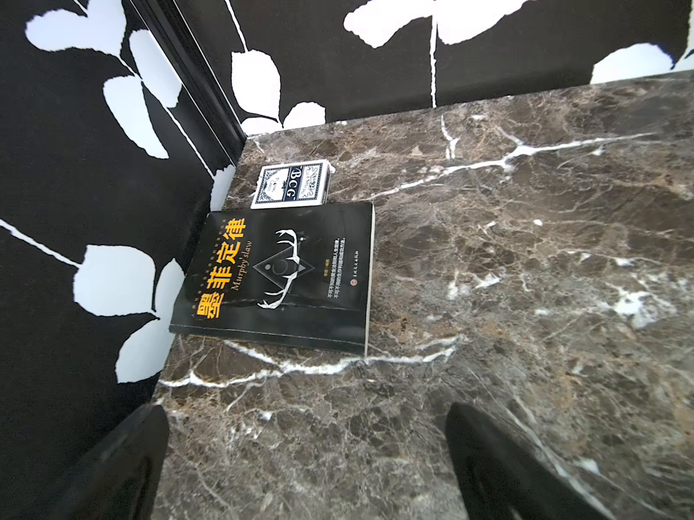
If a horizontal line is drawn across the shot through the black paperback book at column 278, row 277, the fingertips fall below it.
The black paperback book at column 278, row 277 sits 0.207 m from the gripper's fingertips.
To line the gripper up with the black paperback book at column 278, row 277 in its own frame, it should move 0.026 m left and 0.068 m down.
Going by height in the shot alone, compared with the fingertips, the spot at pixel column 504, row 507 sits lower.
